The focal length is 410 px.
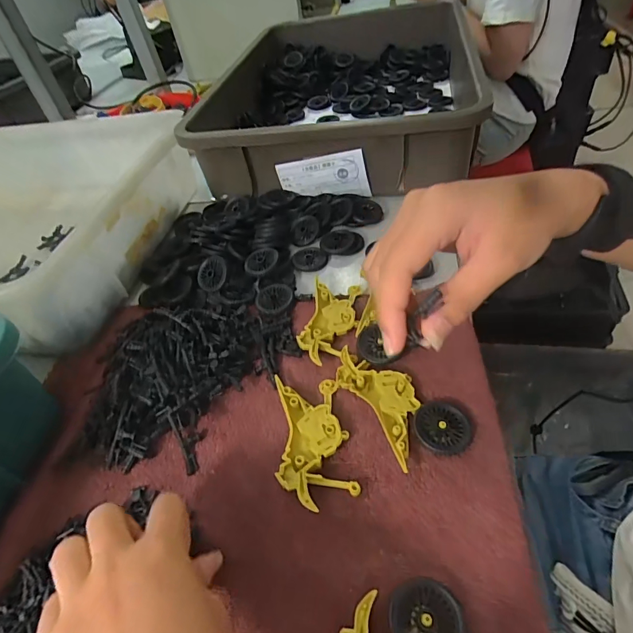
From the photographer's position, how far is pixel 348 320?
0.363 m

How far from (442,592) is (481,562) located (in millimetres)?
30

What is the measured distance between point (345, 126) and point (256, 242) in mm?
154

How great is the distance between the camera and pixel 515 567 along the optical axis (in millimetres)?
225

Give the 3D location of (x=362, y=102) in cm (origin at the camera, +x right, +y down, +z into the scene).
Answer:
(7.5, -34.6, 66.5)

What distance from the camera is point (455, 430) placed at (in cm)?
28.0

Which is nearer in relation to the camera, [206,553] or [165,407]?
[206,553]

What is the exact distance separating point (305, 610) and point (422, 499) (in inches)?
3.64

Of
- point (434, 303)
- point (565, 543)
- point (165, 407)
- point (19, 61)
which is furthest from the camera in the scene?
point (19, 61)

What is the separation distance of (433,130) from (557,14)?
0.755 m

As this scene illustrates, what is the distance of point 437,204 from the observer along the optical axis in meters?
0.203

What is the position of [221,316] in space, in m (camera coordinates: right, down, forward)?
(-0.089, 0.000, 0.382)

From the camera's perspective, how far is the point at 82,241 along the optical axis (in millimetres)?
395

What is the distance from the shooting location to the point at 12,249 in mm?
538

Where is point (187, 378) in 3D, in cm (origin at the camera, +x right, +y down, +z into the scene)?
(-10.4, 5.0, 33.4)

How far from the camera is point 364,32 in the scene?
2.620 ft

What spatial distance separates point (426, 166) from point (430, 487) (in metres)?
0.347

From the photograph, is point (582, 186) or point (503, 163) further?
point (503, 163)

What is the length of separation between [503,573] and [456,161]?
39.6cm

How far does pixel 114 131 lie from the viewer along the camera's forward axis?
0.587m

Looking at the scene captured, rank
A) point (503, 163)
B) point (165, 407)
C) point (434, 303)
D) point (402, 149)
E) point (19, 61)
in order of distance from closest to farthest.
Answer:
point (434, 303), point (165, 407), point (402, 149), point (19, 61), point (503, 163)

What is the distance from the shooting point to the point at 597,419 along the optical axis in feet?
2.733

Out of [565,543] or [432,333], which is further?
[565,543]
